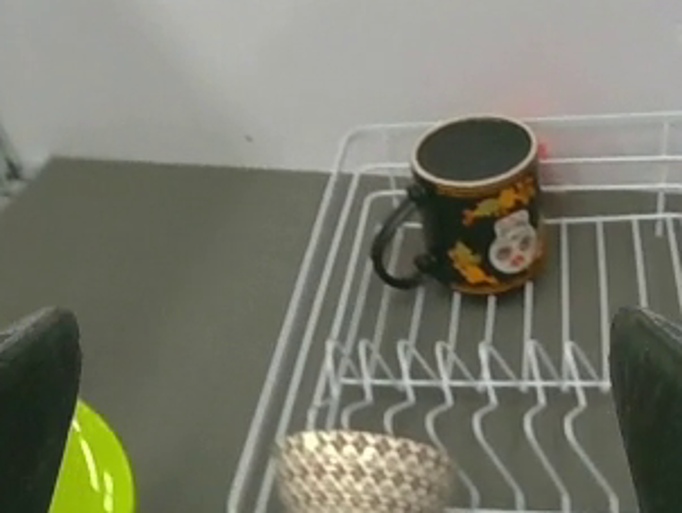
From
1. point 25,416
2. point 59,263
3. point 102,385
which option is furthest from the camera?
point 59,263

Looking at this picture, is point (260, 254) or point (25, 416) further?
point (260, 254)

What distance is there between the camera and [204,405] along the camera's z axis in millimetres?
729

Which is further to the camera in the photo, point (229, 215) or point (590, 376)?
point (229, 215)

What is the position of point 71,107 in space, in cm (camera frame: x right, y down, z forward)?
(-30.7, -17.0, 100.8)

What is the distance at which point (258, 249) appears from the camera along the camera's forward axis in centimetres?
86.7

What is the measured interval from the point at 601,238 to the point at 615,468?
0.787 feet

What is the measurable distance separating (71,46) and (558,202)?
1.771 ft

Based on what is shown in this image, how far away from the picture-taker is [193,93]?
0.937 metres

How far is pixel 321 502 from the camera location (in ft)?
1.677

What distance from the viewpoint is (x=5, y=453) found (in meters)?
0.120

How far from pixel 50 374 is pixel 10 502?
2.2 cm

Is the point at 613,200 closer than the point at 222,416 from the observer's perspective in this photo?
No

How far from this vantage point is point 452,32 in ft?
2.597

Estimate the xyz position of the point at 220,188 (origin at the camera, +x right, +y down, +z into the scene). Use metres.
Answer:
(-0.129, -0.073, 0.955)

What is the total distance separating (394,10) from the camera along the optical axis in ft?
2.608

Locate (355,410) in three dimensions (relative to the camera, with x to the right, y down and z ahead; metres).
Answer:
(0.012, 0.118, 0.695)

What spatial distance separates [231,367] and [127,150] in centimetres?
38.1

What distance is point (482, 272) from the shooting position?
720 mm

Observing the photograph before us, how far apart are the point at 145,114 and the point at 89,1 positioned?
13.8 cm

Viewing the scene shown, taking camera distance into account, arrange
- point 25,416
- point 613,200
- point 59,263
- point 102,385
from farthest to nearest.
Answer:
1. point 59,263
2. point 613,200
3. point 102,385
4. point 25,416

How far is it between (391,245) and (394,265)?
2.1cm

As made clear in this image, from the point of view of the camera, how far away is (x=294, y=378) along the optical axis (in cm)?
71.3
